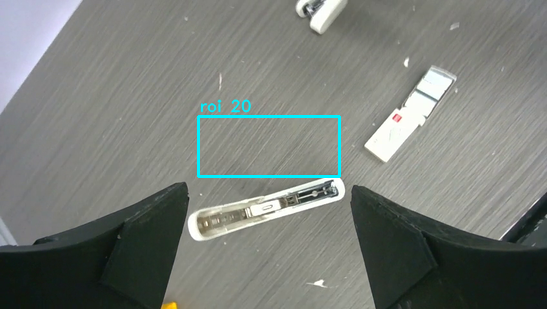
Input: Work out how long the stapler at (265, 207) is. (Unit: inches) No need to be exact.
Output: ~7 inches
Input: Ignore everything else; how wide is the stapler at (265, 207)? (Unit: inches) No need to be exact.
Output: ~1 inch
